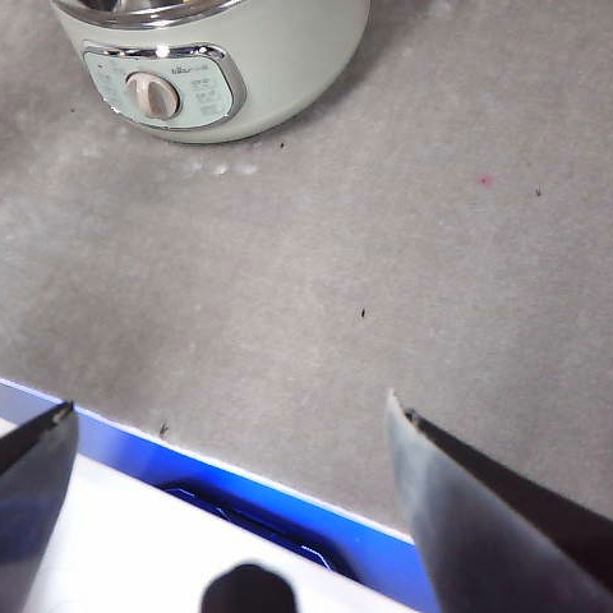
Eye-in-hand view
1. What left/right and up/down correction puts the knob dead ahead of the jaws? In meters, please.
0.060 m left and 0.062 m up
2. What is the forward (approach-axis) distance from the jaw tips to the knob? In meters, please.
around 0.324 m
